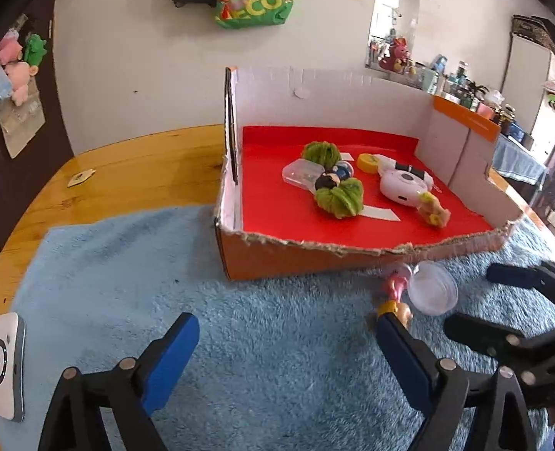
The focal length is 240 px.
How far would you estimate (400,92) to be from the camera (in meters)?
0.251

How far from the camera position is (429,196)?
180mm

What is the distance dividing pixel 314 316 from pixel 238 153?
20.7cm

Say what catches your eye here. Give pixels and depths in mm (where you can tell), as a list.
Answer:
- clear capsule cup [432,293]
- pink dress [396,291]: 128 mm
- pink round gadget [402,185]: 198 mm
- cardboard box [286,260]: 122 mm

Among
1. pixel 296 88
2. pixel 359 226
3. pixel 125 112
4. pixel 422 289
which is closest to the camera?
pixel 422 289

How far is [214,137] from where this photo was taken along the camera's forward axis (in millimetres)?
339

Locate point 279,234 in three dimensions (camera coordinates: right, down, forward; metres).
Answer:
(0.001, 0.007, 0.169)

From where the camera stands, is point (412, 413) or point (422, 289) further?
point (422, 289)

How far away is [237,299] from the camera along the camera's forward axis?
13.4 cm

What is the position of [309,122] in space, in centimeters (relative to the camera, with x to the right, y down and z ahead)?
(3.9, -13.1, 27.6)

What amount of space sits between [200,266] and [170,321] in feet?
0.145

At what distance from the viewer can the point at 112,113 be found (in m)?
0.961

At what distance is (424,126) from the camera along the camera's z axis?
0.911 ft

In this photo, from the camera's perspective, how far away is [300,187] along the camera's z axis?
21.7 centimetres

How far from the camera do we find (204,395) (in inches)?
3.60

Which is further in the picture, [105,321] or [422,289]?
[422,289]

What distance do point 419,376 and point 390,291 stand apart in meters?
0.077

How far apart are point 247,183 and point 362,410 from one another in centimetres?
20.4
